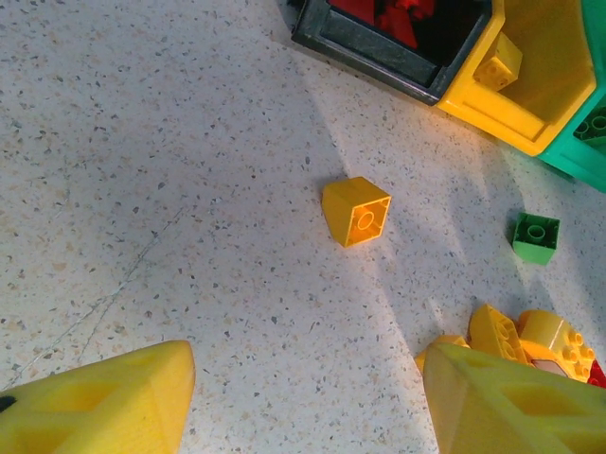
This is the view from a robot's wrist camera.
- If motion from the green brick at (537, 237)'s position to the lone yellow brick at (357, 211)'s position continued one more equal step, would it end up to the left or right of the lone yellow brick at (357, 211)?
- left
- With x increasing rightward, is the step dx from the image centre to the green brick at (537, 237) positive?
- yes
